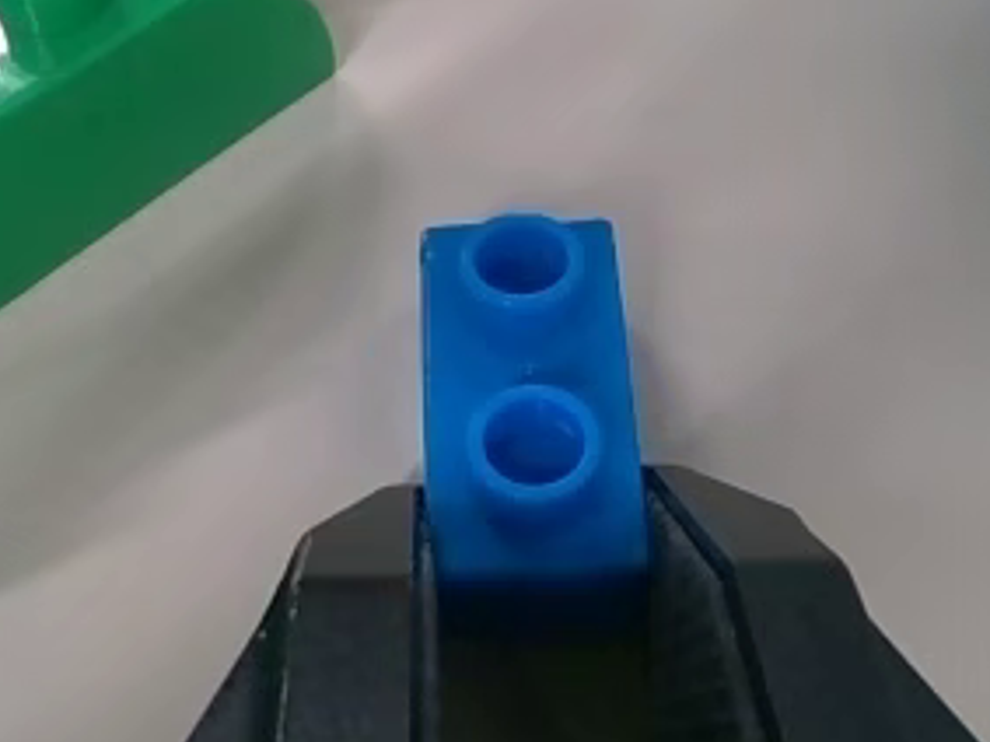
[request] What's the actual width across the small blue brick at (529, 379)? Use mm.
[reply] Around 14 millimetres.
